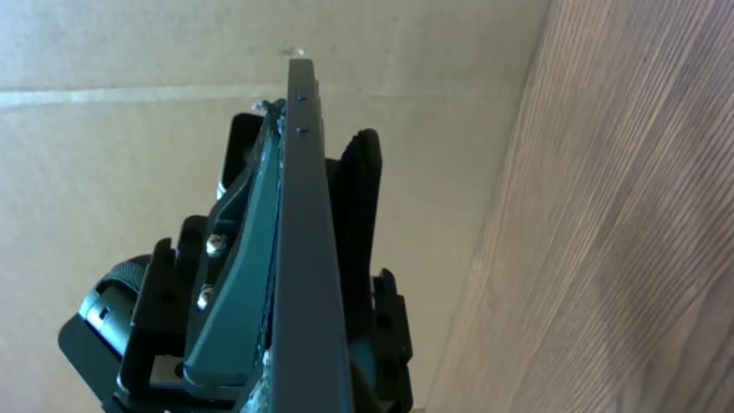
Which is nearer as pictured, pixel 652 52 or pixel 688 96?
pixel 688 96

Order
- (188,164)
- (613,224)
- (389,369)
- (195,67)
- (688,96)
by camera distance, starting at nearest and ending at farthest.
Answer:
(389,369)
(688,96)
(613,224)
(195,67)
(188,164)

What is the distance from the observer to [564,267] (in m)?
0.45

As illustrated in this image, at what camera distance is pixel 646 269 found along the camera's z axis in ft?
1.16

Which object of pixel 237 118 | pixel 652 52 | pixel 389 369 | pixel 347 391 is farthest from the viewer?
pixel 652 52

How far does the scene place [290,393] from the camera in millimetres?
65

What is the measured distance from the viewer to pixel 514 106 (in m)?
0.52

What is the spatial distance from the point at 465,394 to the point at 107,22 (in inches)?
26.05

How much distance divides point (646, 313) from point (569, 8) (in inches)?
9.81

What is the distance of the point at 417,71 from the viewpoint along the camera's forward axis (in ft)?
1.54

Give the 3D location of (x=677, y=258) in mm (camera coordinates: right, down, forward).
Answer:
(199, 34, 325)

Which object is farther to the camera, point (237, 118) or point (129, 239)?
point (129, 239)

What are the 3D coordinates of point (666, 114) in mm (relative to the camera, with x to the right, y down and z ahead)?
(191, -59, 323)

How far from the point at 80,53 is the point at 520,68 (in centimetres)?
41.3

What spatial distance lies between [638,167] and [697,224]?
59mm

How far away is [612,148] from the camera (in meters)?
0.38

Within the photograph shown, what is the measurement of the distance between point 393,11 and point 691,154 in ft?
0.84

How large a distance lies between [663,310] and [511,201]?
214 millimetres

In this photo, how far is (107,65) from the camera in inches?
16.23

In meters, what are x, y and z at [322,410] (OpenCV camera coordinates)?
(-0.006, 0.027, 0.063)

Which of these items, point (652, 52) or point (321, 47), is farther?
point (321, 47)

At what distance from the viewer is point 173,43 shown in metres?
0.41

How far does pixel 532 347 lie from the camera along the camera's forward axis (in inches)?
20.42
